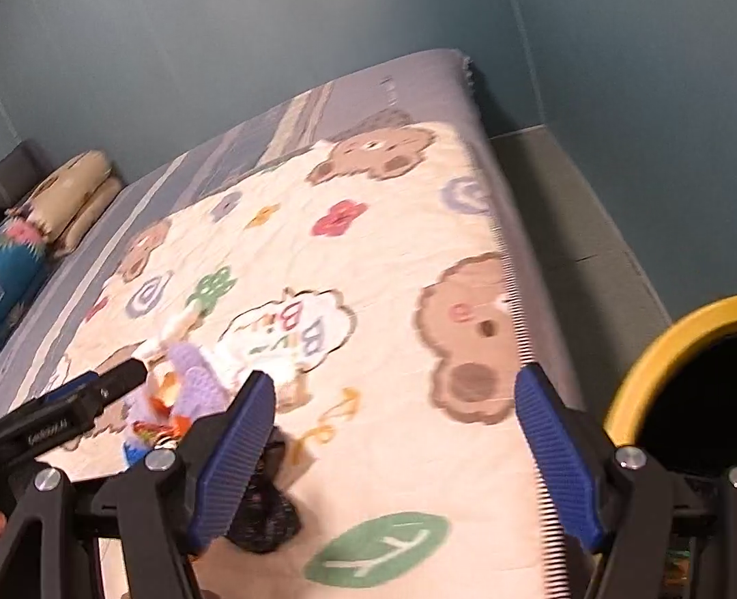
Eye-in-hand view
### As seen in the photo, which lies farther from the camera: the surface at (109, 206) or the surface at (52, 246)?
the surface at (109, 206)

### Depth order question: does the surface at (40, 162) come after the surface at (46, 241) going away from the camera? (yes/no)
Yes

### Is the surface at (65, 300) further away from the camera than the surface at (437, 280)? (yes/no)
Yes

